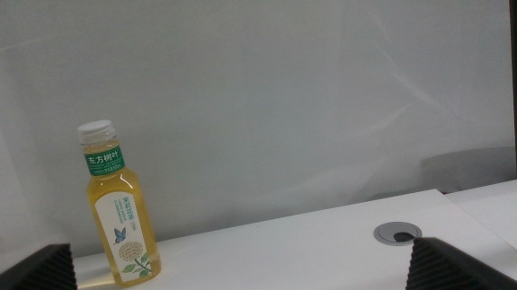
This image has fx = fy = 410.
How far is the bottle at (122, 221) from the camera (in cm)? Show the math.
Physical size: about 21.3 cm
Endpoints: (93, 122), (141, 282)
Size in pixels = sqrt((141 - 93)^2 + (282 - 122)^2) = 167 px
Depth = focal length * physical size / size in pixels = 410 * 21.3 / 167 = 52.3 cm
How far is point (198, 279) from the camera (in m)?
0.517
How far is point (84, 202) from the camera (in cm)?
61.8
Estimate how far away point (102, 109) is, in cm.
57.1
